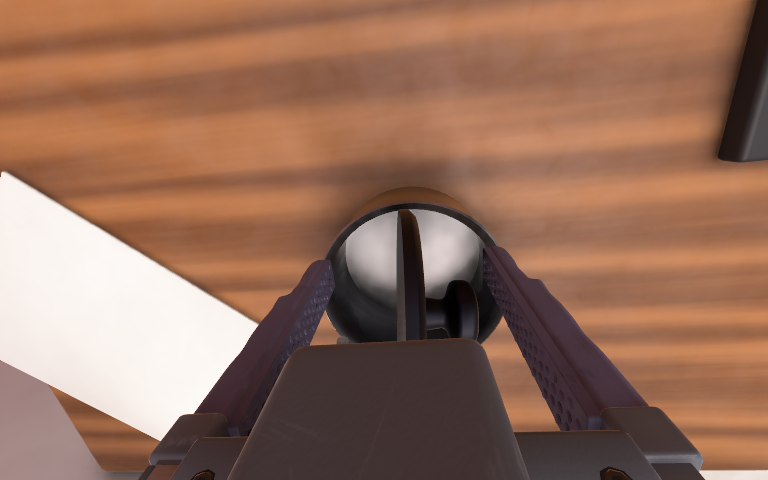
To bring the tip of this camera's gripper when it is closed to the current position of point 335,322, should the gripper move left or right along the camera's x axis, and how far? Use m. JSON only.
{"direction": "left", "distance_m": 0.044}

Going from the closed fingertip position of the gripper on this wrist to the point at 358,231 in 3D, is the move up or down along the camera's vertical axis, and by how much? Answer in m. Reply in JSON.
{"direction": "up", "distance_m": 0.021}

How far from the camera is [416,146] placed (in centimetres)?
21.6

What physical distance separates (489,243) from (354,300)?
0.11m

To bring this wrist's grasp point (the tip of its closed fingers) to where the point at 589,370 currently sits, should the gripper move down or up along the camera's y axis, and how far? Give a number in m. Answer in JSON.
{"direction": "down", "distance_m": 0.018}

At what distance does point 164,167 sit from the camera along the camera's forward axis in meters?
0.23

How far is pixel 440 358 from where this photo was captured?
44 millimetres

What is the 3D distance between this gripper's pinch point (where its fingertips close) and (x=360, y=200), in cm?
8.4

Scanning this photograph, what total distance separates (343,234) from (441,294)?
112 mm

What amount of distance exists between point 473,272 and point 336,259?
11.0 centimetres

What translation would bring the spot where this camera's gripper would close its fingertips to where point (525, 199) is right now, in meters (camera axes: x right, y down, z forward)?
(0.091, -0.044, 0.056)

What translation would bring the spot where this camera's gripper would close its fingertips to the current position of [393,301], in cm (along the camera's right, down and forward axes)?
(-0.4, 3.6, 9.0)

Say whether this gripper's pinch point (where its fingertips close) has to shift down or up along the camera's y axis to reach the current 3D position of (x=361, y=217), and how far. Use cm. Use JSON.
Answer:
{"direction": "up", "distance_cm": 2.8}

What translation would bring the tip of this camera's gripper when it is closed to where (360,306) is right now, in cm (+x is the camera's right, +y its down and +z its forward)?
(-3.0, 3.7, 7.1)

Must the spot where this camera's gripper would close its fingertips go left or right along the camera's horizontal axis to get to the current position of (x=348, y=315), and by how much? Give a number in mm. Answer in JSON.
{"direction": "left", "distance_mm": 37}

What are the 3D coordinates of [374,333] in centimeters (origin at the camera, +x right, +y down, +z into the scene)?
(-0.7, 6.8, 22.4)

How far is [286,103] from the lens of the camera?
0.697 feet

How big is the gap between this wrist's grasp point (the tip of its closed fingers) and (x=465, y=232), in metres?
0.08

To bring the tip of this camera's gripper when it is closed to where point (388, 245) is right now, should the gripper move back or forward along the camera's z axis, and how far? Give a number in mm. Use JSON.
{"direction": "forward", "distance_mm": 72}

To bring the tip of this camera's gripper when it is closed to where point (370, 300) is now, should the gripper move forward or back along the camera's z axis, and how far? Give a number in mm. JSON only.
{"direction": "forward", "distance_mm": 89}
